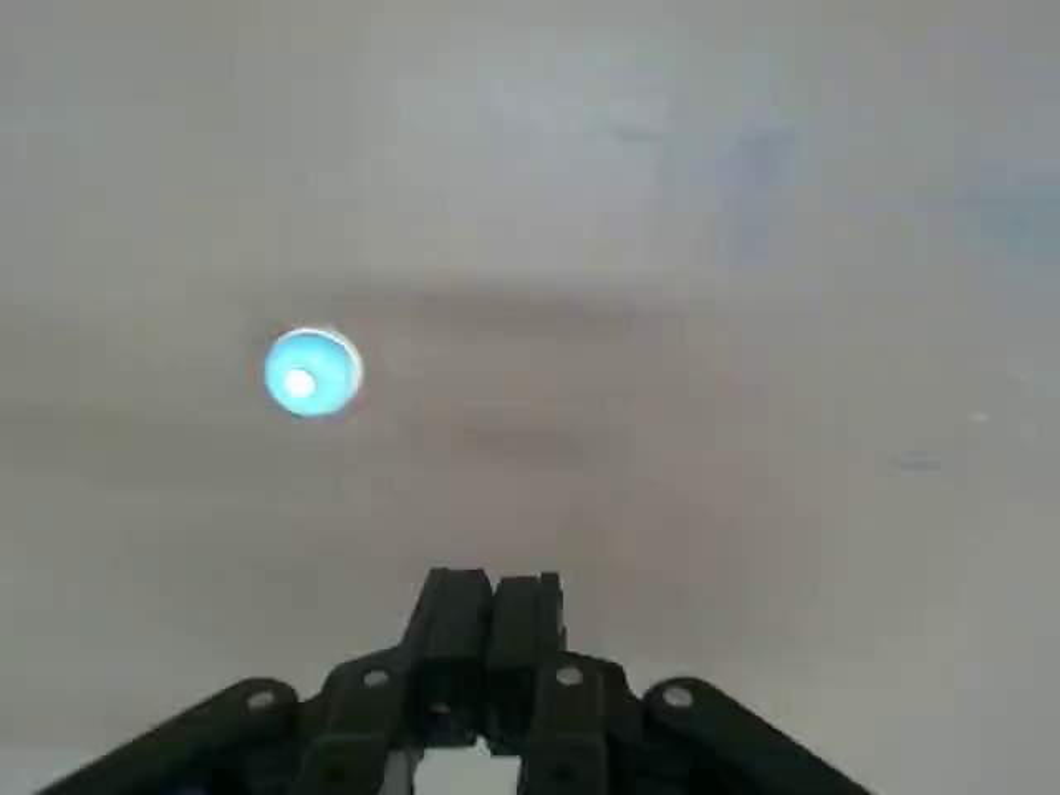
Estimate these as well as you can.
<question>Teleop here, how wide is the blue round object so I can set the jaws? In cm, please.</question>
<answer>roughly 6.4 centimetres</answer>
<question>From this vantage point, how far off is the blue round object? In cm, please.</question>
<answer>roughly 43.1 centimetres</answer>
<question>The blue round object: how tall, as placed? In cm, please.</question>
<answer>roughly 3.8 centimetres</answer>
